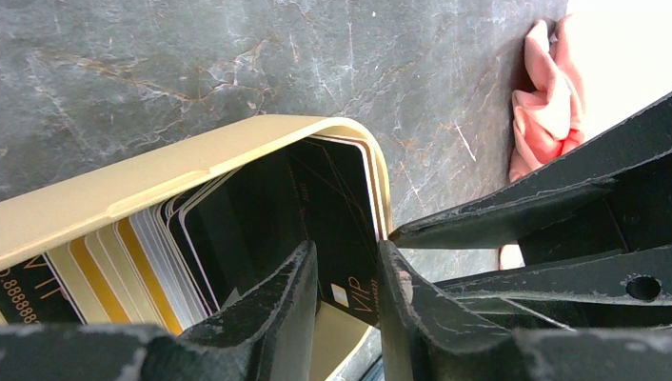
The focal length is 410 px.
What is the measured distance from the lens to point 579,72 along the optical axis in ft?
1.60

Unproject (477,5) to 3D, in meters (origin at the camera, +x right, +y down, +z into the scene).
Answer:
(0.114, -0.149, 0.327)

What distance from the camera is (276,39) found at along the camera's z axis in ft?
0.56

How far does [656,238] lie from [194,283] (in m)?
0.17

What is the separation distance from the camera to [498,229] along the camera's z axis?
0.549ft

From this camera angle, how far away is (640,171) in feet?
0.47

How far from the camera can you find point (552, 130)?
0.42 metres

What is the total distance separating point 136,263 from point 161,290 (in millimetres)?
15

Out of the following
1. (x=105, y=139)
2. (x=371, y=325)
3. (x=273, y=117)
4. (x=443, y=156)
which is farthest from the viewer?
(x=443, y=156)

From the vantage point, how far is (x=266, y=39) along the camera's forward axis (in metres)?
0.17

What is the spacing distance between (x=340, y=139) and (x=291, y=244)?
68 mm

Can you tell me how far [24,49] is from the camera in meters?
0.11

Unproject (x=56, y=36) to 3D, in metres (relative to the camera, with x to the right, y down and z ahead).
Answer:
(-0.074, -0.041, 0.111)

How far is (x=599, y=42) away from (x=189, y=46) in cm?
66.2

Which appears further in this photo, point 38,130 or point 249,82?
point 249,82

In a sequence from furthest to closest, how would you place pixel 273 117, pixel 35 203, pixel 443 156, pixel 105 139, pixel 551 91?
pixel 551 91 → pixel 443 156 → pixel 273 117 → pixel 105 139 → pixel 35 203

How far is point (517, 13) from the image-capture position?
0.41 m

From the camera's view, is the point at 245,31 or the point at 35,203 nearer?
the point at 35,203

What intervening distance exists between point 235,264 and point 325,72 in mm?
97

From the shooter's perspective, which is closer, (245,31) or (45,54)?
(45,54)

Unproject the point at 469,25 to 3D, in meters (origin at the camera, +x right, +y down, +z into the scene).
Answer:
(0.106, -0.131, 0.322)

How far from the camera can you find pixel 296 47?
0.590ft

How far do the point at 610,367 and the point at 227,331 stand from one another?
58 millimetres
